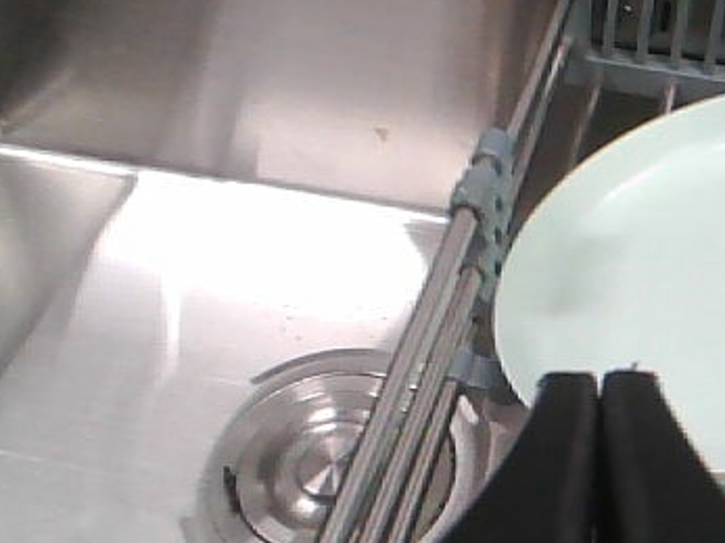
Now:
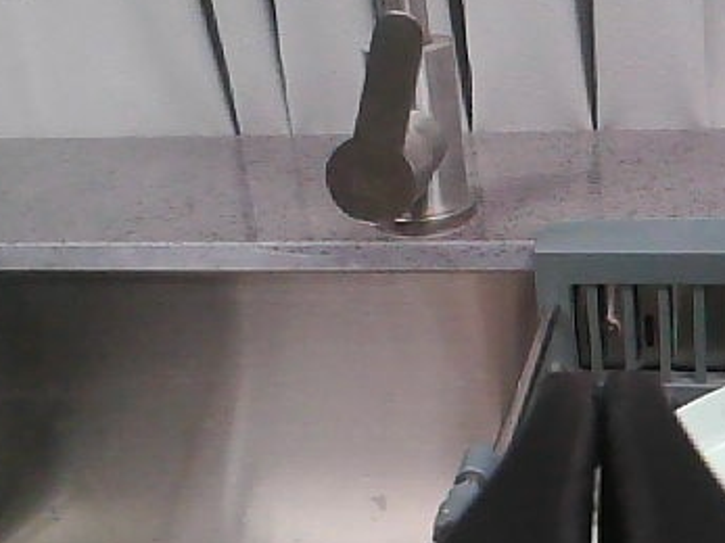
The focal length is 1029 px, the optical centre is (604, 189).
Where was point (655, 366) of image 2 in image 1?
[665, 51]
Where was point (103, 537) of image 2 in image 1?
[113, 127]
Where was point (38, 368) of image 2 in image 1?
out of view
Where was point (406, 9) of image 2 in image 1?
out of view
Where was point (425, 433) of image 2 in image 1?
[431, 80]
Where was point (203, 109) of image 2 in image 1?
out of view
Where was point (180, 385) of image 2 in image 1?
out of view
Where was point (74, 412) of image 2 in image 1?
[81, 7]
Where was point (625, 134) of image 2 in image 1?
out of view
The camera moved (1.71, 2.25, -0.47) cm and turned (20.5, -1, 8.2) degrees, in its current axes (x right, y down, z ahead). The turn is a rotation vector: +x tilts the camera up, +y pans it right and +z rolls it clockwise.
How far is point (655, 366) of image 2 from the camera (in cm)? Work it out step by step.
In image 1: (665, 51)
Lens distortion: small
With the camera's turn undone = (665, 51) rotated by (-20.5, 1, -8.2) degrees = (690, 414)
Parallax in y = 414 - 366 = 48 px
Pixels from centre = 414 - 189 = 225 px
Depth = (focal length * move down - pixels from centre * move ahead) / parallax = (1029 * 2.25 - 225 * (-0.47)) / 48 = (2315.25 - (-105.75)) / 48 = 2421 / 48 = 50.4 cm
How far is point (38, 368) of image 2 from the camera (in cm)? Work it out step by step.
In image 1: out of view, so can't triangulate
Depth by eye: about 53.8 cm
